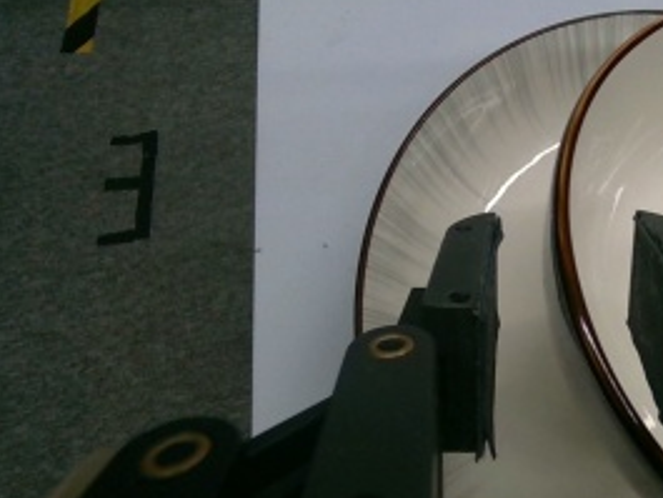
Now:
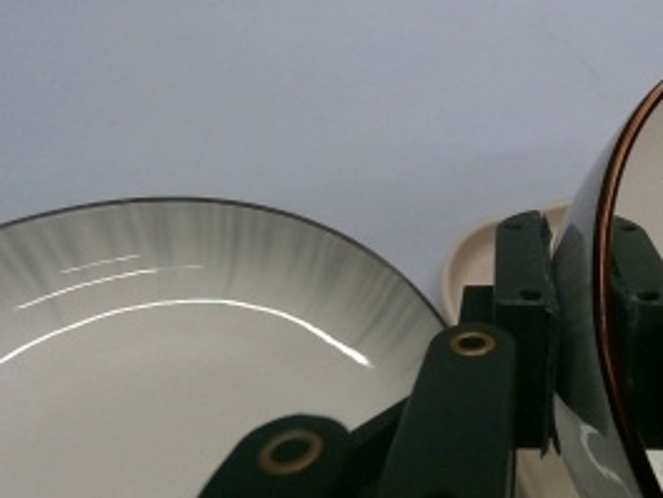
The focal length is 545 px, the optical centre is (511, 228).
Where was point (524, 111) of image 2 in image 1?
out of view
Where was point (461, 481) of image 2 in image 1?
on the gripper
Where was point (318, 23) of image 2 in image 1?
out of view
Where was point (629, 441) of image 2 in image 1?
on the gripper
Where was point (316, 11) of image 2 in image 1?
out of view
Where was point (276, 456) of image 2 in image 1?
on the gripper
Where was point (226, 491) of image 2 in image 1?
on the gripper
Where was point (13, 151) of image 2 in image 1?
out of view
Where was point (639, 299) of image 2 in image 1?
on the gripper
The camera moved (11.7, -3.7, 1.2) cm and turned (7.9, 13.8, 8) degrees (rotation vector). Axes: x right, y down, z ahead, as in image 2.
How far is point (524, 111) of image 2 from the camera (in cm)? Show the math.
Same point in image 1: out of view, so can't triangulate
Depth ≈ 28.9 cm
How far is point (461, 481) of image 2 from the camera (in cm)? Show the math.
Same point in image 1: it moves with the camera, so can't triangulate
Depth ≈ 5.0 cm
